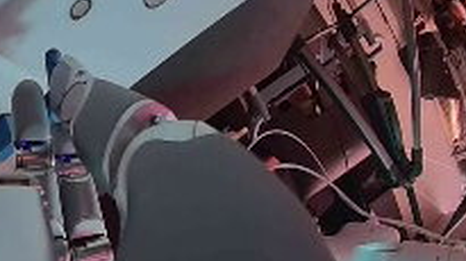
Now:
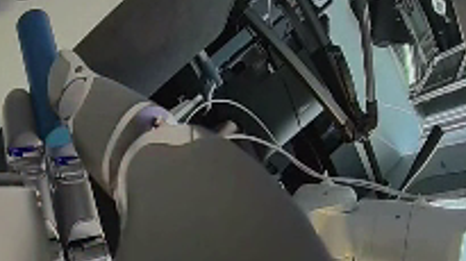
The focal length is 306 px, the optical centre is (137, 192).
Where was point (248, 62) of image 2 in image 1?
[295, 101]
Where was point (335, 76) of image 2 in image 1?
[383, 121]
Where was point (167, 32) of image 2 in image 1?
[235, 61]
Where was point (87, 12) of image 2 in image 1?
[185, 30]
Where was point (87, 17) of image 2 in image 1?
[184, 34]
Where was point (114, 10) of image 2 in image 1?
[203, 32]
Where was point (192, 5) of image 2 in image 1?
[260, 39]
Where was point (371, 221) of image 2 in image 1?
out of view
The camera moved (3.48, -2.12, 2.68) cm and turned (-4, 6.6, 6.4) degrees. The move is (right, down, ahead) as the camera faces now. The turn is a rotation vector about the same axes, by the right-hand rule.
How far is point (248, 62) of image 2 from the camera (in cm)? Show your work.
Match in image 1: (295, 101)
Lens distortion: too large to triangulate
Estimated depth: about 152.9 cm
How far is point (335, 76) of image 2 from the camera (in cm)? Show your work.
Match in image 1: (383, 121)
Lens distortion: too large to triangulate
Estimated depth: about 57.9 cm
